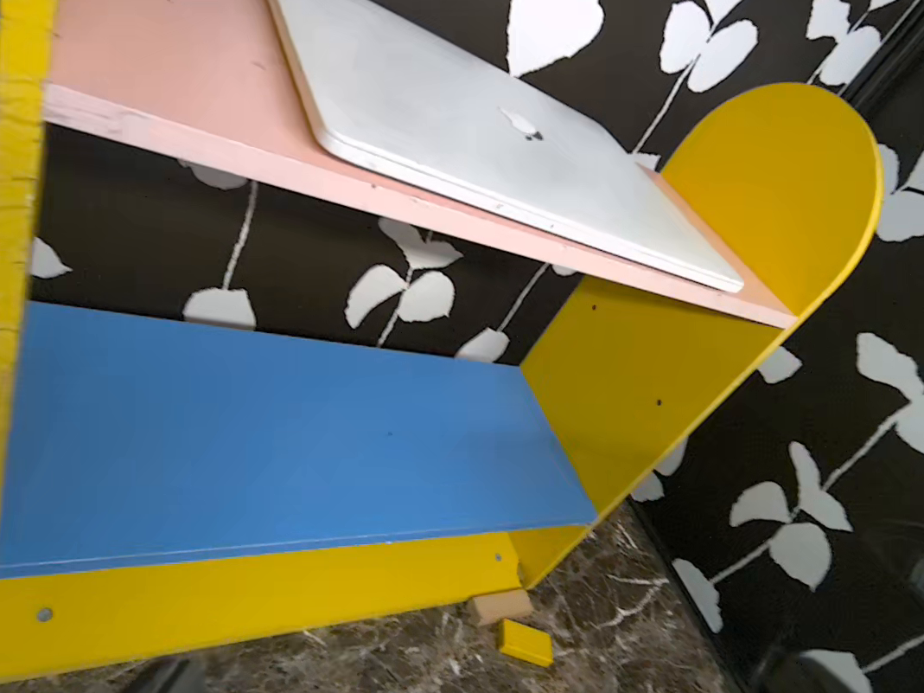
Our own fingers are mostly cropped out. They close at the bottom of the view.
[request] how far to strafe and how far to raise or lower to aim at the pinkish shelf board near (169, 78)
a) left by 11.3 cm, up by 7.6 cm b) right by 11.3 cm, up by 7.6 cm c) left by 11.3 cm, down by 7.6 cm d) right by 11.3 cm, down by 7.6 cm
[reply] a
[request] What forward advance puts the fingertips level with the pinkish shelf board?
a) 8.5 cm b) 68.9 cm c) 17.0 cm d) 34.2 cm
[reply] c
